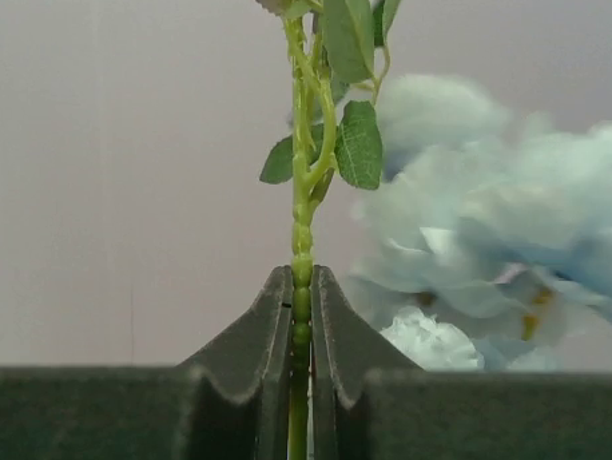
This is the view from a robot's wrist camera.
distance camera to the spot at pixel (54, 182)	68 centimeters
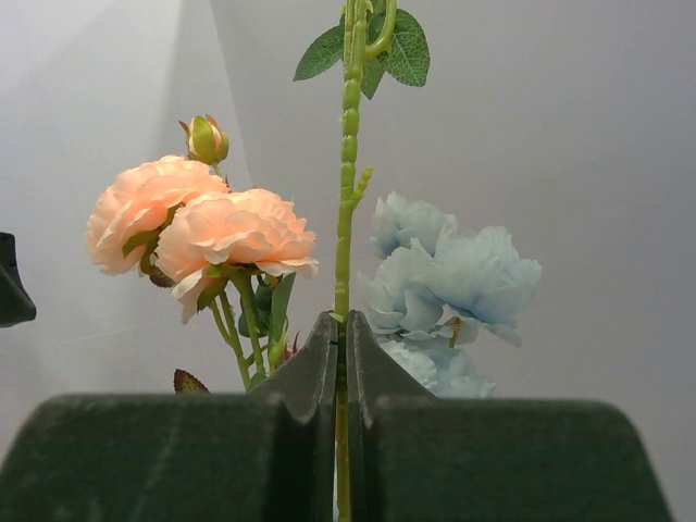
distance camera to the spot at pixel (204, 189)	22 centimeters
